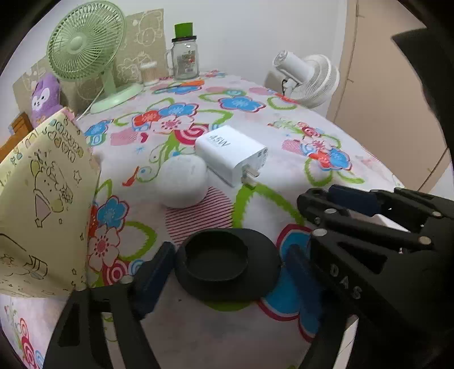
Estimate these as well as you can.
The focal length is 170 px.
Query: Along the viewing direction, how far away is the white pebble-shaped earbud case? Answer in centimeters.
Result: 13.6 centimeters
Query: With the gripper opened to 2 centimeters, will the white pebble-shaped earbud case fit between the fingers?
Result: No
